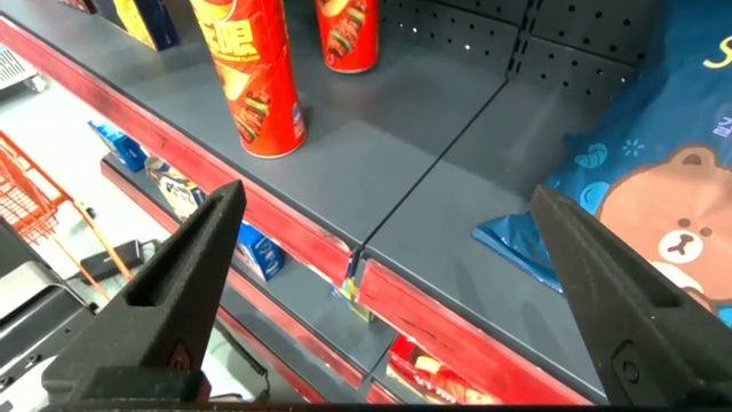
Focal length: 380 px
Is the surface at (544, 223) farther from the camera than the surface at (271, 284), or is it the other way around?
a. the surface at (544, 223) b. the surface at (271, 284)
b.
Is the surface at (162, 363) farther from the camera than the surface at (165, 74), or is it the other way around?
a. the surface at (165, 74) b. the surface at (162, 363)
a.
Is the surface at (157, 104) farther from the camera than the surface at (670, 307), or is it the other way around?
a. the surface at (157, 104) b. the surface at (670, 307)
a.
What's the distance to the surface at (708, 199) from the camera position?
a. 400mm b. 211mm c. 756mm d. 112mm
b.
